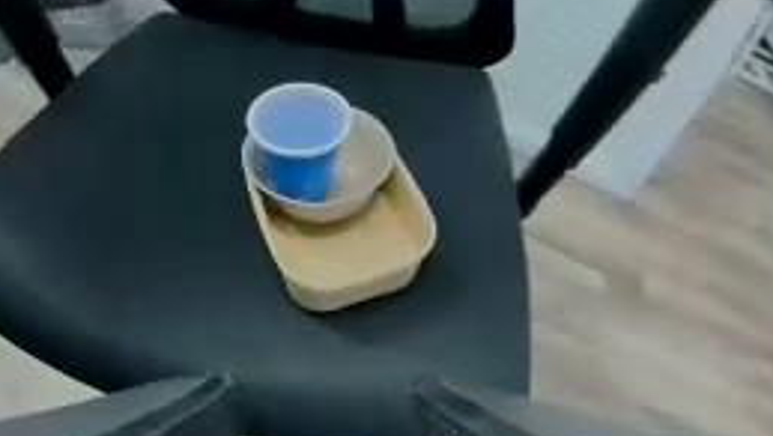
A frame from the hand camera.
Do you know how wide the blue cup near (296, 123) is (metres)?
0.068 m

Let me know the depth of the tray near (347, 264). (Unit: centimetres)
30.8 cm

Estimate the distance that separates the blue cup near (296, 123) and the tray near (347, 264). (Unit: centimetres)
10.6 cm

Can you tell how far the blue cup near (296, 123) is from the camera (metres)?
0.322 m

